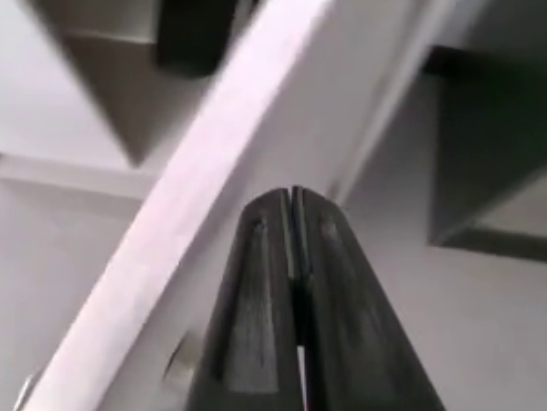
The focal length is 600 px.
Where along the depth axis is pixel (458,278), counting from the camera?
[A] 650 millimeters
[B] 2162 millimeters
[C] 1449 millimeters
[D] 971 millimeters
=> [D]
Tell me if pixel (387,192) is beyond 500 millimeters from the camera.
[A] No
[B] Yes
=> [B]
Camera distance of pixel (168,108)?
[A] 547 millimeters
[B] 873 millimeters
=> [B]
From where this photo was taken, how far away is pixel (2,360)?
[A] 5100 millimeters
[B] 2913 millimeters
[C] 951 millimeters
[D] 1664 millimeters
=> [C]
